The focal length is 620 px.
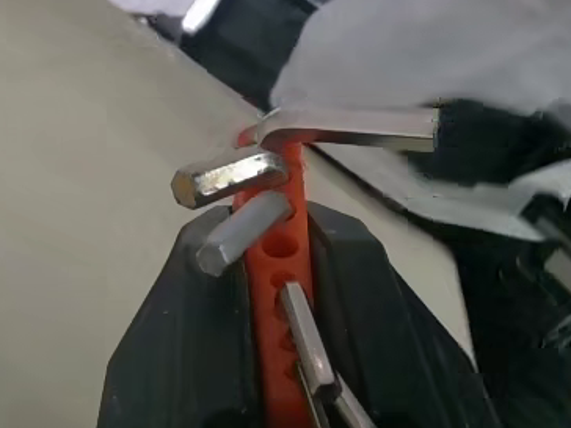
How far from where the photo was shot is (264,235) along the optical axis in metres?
0.074

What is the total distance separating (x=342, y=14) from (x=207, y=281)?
26.59 inches

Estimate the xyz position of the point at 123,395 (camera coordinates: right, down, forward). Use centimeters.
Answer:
(-1.6, 1.8, 6.0)

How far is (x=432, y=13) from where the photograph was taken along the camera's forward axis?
65.3 centimetres

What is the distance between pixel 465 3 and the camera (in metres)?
0.640

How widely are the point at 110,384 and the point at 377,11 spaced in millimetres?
671

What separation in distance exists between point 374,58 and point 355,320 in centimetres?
63.9

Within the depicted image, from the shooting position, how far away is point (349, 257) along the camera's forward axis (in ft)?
0.248

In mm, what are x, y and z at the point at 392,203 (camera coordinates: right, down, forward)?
(122, -14, 728)

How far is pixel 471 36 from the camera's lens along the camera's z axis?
0.644 meters

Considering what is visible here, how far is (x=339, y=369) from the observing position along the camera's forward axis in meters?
0.066

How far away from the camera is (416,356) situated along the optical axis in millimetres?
66

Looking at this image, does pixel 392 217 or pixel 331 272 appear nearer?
pixel 331 272

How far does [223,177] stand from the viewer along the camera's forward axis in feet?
0.231

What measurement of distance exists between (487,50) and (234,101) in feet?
0.900

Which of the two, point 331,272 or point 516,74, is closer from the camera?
point 331,272
